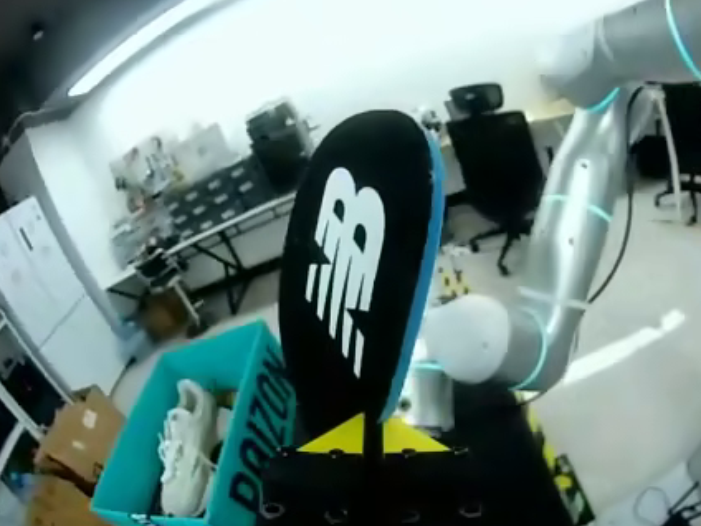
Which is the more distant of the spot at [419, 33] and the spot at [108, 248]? The spot at [108, 248]
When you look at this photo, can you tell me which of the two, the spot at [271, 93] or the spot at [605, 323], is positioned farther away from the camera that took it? The spot at [271, 93]
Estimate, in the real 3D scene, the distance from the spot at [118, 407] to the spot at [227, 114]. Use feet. Roughly 8.5 ft
